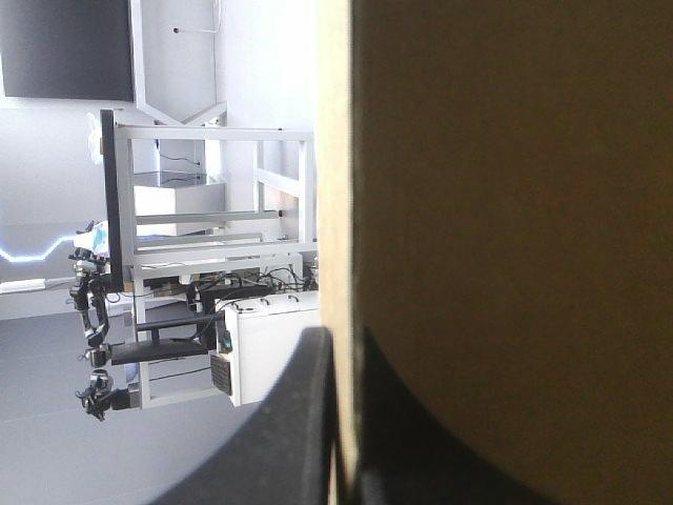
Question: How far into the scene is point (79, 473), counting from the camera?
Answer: 3.346 meters

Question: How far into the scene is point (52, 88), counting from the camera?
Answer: 5.203 meters

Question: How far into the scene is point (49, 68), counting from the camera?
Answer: 5.152 meters

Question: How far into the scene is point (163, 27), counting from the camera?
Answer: 5.459 meters

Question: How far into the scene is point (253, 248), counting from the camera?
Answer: 2.848 meters

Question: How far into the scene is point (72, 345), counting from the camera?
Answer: 4.970 meters

